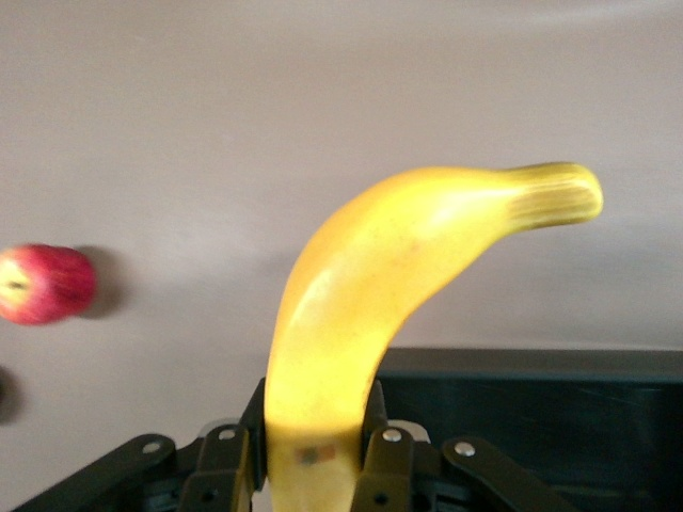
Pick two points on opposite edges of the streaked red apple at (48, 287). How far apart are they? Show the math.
Physical size ≈ 6.4 cm
Opposite edges: (48, 245), (48, 323)
Size in the image = 323 − 245 = 78 px
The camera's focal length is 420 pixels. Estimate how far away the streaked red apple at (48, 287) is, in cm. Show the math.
Depth = focal length × physical size ÷ size in the image = 420 × 6.4 ÷ 78 = 34.5 cm
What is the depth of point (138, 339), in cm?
38.4
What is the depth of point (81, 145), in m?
0.388
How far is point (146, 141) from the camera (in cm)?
37.9
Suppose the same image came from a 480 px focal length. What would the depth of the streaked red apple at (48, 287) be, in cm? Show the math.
Depth = focal length × physical size ÷ size in the image = 480 × 6.4 ÷ 78 = 39.4 cm
